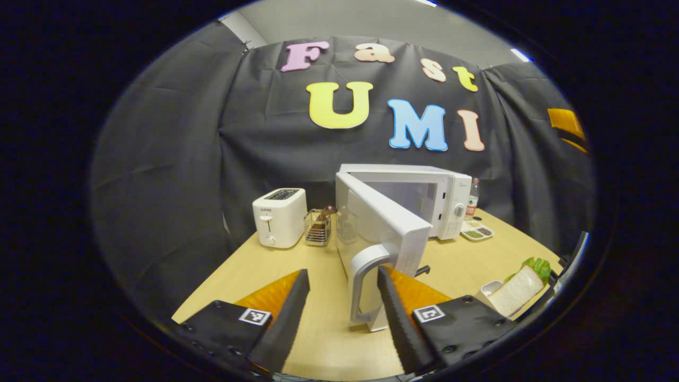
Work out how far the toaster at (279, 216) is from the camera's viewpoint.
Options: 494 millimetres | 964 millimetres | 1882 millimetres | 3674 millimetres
494 millimetres
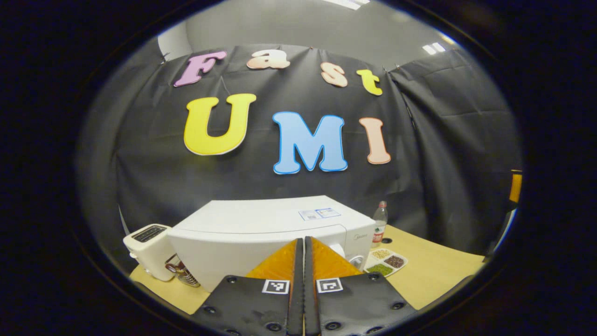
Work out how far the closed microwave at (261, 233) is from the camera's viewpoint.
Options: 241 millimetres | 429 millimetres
241 millimetres
